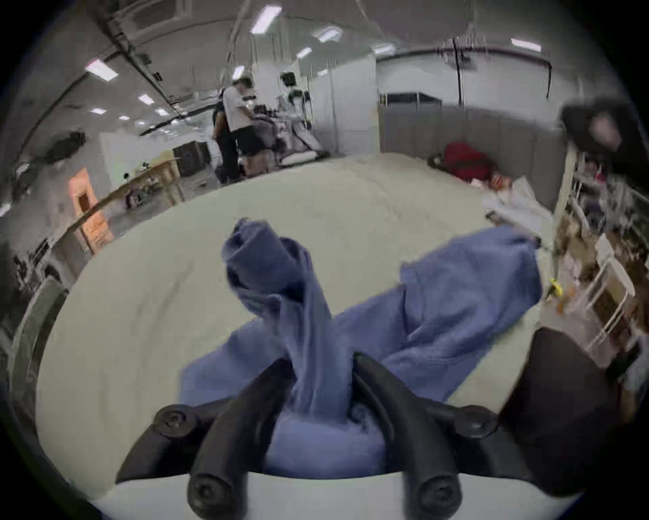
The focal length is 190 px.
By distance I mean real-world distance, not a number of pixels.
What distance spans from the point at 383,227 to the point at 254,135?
2.575 m

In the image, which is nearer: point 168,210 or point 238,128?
point 168,210

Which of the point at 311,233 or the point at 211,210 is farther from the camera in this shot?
the point at 211,210

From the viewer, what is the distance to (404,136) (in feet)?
3.019

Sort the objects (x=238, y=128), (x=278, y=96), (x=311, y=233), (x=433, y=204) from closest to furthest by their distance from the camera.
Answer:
(x=311, y=233), (x=433, y=204), (x=238, y=128), (x=278, y=96)

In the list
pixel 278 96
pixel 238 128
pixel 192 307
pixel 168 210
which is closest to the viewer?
pixel 192 307

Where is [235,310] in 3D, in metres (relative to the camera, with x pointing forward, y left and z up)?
(0.223, 0.113, -0.064)

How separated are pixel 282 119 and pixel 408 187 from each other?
2.109 metres

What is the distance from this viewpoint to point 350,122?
2558 millimetres

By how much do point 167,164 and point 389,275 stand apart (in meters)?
1.928

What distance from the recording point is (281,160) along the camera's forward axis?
231.8cm

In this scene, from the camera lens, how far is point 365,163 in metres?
0.865

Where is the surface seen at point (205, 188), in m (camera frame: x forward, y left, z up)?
(3.207, 2.392, 1.456)

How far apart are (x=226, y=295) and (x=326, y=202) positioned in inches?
13.35

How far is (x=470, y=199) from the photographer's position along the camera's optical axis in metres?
0.457

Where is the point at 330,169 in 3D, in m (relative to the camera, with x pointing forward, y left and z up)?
(0.816, -0.024, 0.417)

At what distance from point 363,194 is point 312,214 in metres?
0.171

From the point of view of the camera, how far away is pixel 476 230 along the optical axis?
32.0cm

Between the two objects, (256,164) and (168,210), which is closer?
(168,210)

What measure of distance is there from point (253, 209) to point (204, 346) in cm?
41.3

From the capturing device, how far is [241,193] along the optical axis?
67.7 cm

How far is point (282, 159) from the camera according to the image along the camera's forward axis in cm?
229.6

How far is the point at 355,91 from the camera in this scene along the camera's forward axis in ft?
7.023
